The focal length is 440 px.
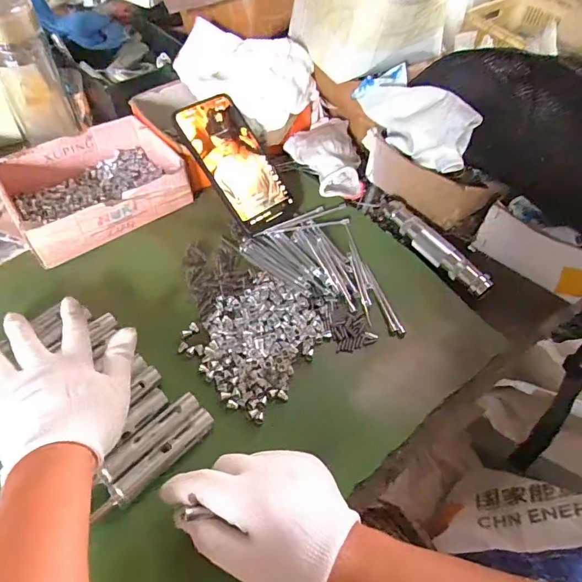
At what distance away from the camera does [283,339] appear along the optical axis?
0.405m

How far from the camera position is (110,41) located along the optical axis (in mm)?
571

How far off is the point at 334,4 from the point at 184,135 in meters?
0.207

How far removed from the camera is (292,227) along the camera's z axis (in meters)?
0.489

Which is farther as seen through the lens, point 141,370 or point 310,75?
point 310,75

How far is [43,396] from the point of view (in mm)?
314

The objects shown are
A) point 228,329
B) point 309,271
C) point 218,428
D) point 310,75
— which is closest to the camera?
point 218,428

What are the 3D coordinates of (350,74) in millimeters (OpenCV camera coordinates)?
(65, -236, 476)

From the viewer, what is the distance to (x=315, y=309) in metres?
0.427

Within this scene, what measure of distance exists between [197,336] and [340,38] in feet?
1.102

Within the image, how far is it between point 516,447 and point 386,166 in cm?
38.1

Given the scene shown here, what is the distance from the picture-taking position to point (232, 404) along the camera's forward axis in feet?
1.204

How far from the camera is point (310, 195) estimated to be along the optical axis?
515 millimetres

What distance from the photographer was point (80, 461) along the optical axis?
0.919 ft

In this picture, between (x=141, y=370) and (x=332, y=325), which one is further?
(x=332, y=325)

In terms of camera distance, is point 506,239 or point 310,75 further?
point 310,75

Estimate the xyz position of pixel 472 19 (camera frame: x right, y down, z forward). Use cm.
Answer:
(52.5, -78.7, 126.4)

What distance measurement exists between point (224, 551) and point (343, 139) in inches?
16.95

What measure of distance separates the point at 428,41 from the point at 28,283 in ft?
1.631

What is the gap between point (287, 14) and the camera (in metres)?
0.530

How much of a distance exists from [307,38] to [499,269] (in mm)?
342

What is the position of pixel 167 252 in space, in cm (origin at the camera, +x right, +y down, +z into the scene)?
(-13.0, -4.1, 46.0)

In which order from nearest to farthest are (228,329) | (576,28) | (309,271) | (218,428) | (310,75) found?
(218,428), (228,329), (309,271), (310,75), (576,28)
